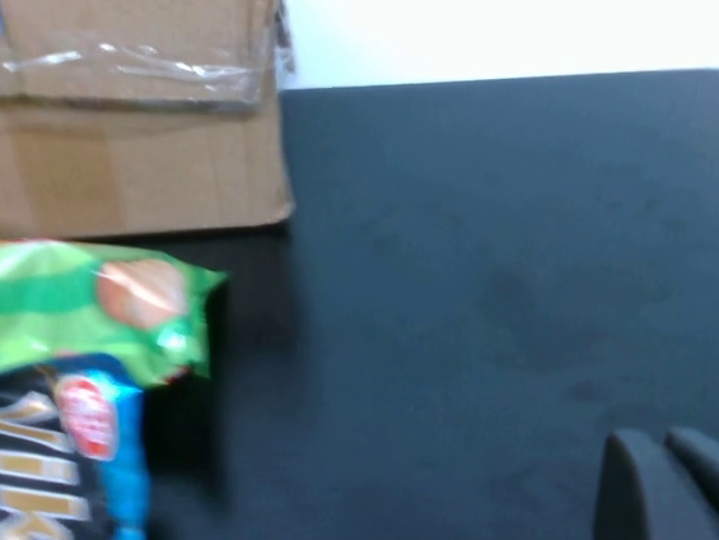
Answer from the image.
[request] Find the depth of pixel <322, 102>. (Unit: cm) No need to be exact. Return JSON.
[reply] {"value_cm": 60}
[request] Estimate the true distance between pixel <447, 54> and pixel <379, 268>. (Unit: cm) No need to be exact. Return JSON.
[reply] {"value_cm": 28}
[request] I'd like the distance from the camera to pixel <447, 54>. (Unit: cm) No need to be exact. Return JSON.
[reply] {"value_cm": 65}
[request] Looking at this photo, what's the depth of pixel <522, 410> in cm? No need to be exact. Return JSON.
[reply] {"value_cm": 37}
[request] how far away is pixel <496, 326> from the camera in this shot
(Unit: cm) No need to be exact. Return JSON.
[reply] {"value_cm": 41}
[request] For this image, determine the depth of pixel <379, 268>. (Unit: cm) No need to be exact. Return JSON.
[reply] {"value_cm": 45}
[request] If I drew a straight line from pixel <496, 326> to pixel <54, 234>, how long would it be in cm? No need to be exact. Return JSON.
[reply] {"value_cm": 27}
